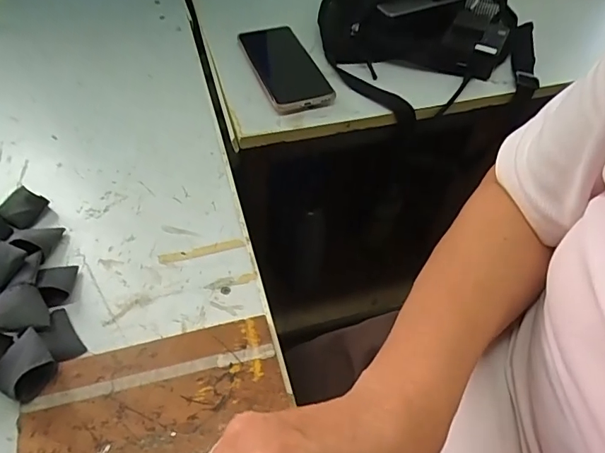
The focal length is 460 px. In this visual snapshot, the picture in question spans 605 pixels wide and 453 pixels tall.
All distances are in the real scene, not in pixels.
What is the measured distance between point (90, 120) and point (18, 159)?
8.7 cm

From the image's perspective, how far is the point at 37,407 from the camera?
0.32m

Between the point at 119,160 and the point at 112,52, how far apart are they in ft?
0.71

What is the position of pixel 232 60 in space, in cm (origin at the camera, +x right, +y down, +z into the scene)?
(-8.7, -20.6, 57.4)

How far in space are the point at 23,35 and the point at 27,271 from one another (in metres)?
0.42

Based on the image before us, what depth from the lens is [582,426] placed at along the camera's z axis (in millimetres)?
217

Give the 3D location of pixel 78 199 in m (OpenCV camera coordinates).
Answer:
(-0.215, -0.026, 0.444)

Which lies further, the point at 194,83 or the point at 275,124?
the point at 194,83

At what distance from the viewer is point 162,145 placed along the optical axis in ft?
1.63

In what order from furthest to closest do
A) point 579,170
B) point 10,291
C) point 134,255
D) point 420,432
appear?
1. point 134,255
2. point 10,291
3. point 579,170
4. point 420,432

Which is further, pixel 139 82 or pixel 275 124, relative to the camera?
pixel 139 82

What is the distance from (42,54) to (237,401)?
524mm

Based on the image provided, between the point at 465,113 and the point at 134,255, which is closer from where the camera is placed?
the point at 134,255

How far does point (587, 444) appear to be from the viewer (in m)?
0.21

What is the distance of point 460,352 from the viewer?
0.768ft

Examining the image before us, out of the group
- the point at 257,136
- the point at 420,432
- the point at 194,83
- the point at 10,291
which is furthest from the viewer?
the point at 194,83

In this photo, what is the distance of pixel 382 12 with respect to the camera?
569mm

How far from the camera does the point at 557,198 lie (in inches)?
10.22

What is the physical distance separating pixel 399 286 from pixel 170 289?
2.442 ft

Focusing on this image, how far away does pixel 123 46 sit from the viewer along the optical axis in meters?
0.62

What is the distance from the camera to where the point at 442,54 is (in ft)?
1.86

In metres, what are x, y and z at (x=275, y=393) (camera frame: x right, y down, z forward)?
(-0.019, 0.117, 0.325)

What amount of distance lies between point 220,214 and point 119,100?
219 mm
